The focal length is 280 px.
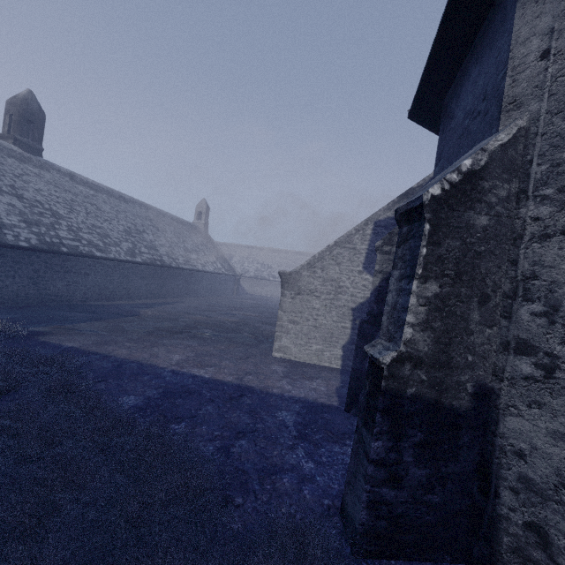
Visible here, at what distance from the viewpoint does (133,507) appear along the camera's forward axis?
2979mm

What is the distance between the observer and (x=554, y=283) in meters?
2.88

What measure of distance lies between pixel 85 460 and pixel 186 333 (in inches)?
366

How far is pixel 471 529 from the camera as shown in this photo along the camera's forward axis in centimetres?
321

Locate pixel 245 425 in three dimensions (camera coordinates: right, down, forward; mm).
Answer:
(-726, 2827, 5602)

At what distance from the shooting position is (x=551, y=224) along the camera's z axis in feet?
9.69

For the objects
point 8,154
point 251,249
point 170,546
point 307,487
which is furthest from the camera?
point 251,249

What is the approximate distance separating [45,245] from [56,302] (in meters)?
3.12

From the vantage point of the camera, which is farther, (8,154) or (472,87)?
(8,154)

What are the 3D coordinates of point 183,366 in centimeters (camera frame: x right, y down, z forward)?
(-295, 251, 840)

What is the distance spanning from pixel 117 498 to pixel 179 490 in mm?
641

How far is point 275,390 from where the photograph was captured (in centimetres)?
755

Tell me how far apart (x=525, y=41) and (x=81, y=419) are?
7.98m

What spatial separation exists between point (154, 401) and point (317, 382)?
461cm

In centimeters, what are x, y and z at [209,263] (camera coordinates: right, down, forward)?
(-861, -224, 3341)

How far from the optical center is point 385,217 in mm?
10305

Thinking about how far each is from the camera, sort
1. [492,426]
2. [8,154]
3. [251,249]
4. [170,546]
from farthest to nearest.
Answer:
1. [251,249]
2. [8,154]
3. [492,426]
4. [170,546]

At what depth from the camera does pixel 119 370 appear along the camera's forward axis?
747 cm

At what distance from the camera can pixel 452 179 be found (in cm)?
313

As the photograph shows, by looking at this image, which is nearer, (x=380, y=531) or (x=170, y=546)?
(x=170, y=546)

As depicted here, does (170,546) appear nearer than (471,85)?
Yes

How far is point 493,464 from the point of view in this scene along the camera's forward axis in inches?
123

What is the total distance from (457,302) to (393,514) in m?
2.47
